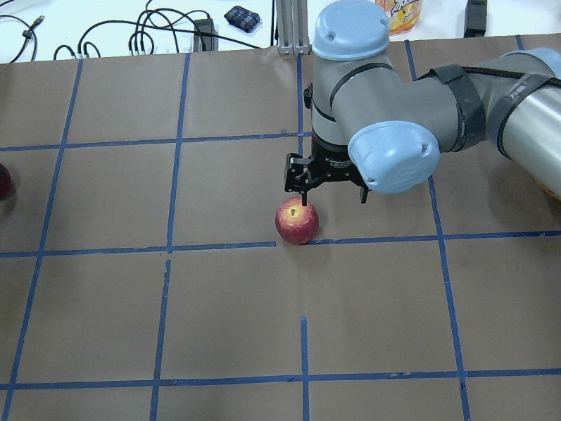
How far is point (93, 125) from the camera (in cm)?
102.9
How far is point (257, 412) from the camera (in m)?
0.77
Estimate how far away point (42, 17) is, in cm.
128.8
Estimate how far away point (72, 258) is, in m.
0.90
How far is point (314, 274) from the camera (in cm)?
86.1
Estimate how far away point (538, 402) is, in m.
0.75
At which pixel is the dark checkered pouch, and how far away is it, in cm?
(246, 20), 121.0 cm
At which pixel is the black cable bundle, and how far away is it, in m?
(203, 28), 1.186 m
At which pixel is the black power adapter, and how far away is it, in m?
(476, 10), 1.175 m
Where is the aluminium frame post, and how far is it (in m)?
(292, 13), 0.976 m
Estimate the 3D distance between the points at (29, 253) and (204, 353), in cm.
38.9
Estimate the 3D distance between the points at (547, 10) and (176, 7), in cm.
92.5
